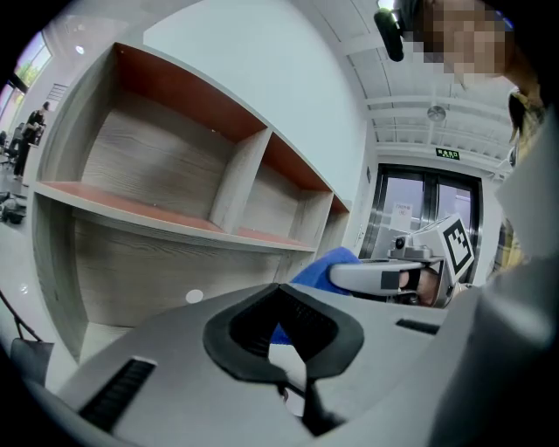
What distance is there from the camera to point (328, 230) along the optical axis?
0.675 metres

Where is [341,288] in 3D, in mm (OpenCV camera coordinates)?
(69, 75, 131)

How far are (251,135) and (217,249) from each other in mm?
290

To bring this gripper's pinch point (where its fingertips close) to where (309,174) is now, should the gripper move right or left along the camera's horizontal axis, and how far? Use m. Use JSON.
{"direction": "right", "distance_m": 0.078}

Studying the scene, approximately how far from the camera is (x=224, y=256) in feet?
1.145

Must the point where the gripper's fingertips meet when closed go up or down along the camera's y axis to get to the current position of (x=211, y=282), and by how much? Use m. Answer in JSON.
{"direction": "down", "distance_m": 0.122}

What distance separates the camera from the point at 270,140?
25.0 cm

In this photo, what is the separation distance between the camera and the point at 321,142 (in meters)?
0.552

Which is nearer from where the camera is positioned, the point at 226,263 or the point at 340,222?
the point at 226,263

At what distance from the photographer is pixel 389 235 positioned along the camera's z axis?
1.792m

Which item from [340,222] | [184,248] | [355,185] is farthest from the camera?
[355,185]

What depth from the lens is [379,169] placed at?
78.41 inches

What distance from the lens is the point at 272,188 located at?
0.419 meters

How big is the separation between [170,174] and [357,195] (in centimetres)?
151.3

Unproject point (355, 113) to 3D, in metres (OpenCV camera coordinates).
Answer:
(0.652, -0.935, 0.843)

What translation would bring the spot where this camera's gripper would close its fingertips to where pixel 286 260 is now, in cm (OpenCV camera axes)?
(1.9, 9.5, 38.2)

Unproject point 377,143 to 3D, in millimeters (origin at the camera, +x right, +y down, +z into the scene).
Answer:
(1580, -1266, 1651)

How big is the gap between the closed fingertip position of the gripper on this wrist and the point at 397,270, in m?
0.105

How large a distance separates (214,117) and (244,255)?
36.7 centimetres

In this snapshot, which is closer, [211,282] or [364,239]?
[211,282]

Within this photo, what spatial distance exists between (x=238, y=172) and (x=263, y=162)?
0.530 ft

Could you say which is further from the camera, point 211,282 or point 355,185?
point 355,185

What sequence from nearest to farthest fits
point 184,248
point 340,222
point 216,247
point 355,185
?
point 184,248
point 216,247
point 340,222
point 355,185

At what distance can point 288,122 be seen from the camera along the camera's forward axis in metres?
0.394

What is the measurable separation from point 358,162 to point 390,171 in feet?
5.610

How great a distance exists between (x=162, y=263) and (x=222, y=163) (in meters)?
0.277

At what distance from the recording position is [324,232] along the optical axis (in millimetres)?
688
